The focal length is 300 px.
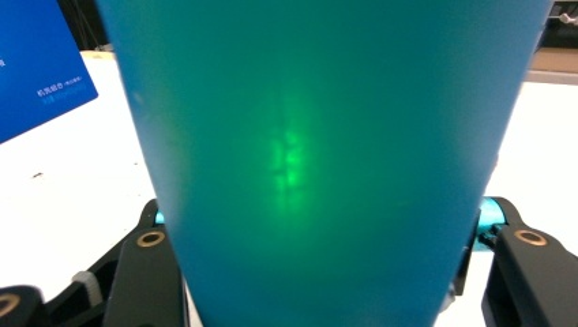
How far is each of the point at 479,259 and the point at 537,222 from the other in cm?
5.3

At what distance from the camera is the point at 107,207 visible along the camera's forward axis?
199 millimetres

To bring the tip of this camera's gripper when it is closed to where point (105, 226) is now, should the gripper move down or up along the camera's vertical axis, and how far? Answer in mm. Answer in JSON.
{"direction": "down", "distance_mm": 34}

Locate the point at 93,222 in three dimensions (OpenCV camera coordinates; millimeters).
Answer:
(-125, 38, 188)

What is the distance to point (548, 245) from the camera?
67 millimetres

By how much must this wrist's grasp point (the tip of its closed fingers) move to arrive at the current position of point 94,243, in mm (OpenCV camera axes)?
(-124, 41, 62)

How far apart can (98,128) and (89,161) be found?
0.197 ft

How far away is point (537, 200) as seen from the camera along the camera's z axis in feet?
0.593

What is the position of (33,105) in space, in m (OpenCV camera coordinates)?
(-0.255, -0.057, 0.294)

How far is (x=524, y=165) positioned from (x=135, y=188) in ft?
0.911

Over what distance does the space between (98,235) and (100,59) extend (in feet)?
1.388

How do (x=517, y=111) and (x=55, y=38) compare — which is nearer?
(x=517, y=111)

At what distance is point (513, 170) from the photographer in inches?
8.05

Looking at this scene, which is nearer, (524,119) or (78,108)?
(524,119)

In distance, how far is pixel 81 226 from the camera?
0.186 m

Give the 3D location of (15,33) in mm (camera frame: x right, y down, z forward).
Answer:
(-250, -119, 271)

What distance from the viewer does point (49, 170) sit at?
23.8 cm

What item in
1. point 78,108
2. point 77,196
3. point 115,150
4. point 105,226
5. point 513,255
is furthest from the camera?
point 78,108

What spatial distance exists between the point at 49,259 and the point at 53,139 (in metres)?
0.160

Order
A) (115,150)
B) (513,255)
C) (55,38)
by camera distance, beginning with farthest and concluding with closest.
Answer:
(55,38) → (115,150) → (513,255)

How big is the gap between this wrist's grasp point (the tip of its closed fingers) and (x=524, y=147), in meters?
0.205

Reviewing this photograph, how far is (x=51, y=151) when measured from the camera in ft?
0.854

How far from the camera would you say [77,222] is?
7.44 inches

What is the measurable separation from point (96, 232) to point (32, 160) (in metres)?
0.130

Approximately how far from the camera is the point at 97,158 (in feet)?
0.814

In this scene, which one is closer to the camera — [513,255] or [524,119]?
[513,255]

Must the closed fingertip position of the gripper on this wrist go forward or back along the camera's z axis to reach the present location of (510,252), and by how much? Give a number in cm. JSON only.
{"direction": "back", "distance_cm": 4.7}
